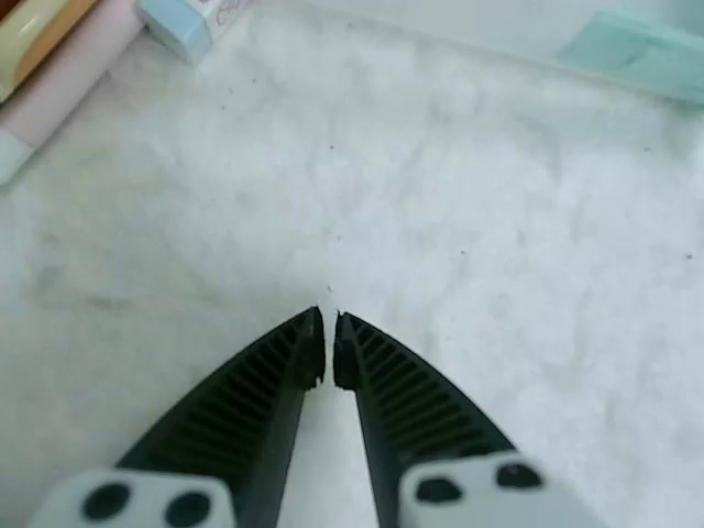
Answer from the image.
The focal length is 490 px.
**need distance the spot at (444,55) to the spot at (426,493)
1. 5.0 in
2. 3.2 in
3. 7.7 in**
1

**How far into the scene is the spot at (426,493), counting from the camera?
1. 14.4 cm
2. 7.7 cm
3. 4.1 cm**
2

